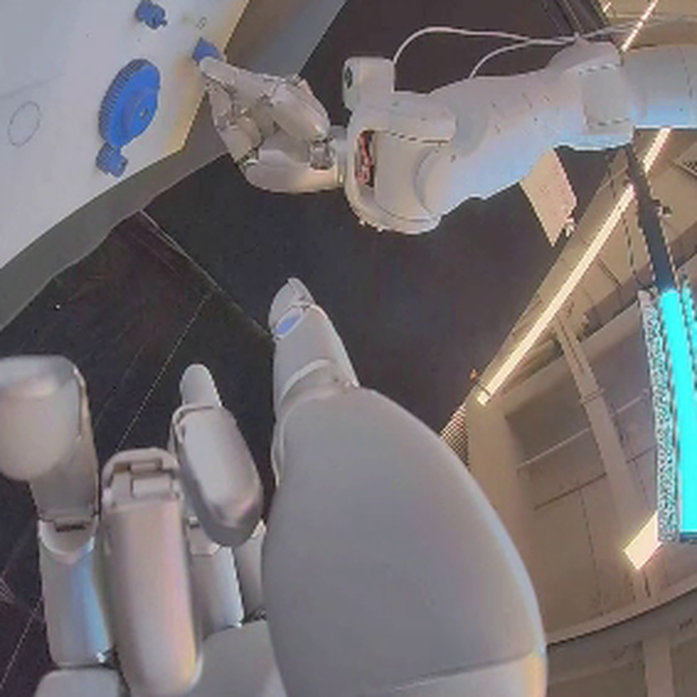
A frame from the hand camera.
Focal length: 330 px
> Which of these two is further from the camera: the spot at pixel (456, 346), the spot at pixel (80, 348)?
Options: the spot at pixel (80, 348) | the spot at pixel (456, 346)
the spot at pixel (456, 346)
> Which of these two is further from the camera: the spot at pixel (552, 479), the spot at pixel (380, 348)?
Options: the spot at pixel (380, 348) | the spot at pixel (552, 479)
the spot at pixel (552, 479)
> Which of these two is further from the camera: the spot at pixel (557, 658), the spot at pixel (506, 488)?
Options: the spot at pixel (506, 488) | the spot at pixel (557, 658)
the spot at pixel (506, 488)
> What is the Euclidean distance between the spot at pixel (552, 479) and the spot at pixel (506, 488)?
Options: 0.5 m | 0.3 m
0.5 m
